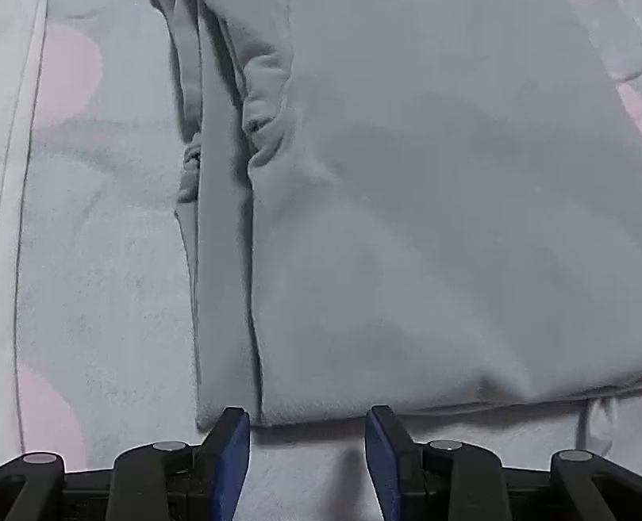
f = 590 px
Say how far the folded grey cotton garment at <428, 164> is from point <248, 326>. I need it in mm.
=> 91
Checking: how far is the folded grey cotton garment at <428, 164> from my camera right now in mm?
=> 222
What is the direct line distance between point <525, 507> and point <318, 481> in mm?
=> 98
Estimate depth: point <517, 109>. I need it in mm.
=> 253
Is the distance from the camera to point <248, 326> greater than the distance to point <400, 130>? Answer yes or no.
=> no
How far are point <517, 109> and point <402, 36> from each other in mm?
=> 61
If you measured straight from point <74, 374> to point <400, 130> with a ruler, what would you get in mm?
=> 147
